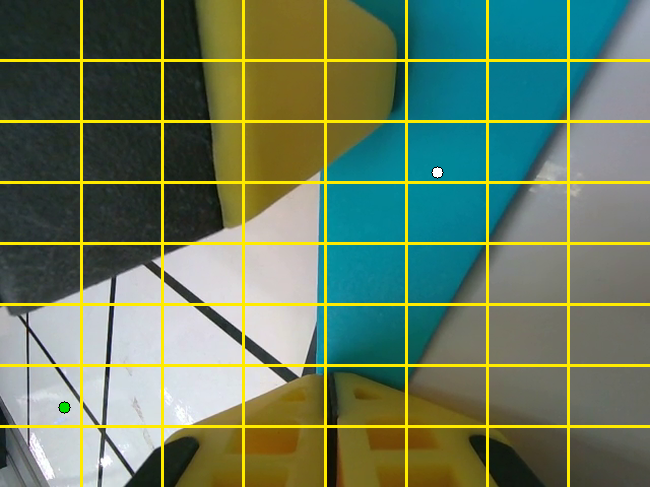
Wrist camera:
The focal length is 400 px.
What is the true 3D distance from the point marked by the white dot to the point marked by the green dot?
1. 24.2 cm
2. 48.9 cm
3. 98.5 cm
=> 1
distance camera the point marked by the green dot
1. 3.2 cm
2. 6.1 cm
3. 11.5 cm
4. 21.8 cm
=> 4
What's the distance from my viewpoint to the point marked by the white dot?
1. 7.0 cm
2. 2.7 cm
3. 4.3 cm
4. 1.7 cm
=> 1
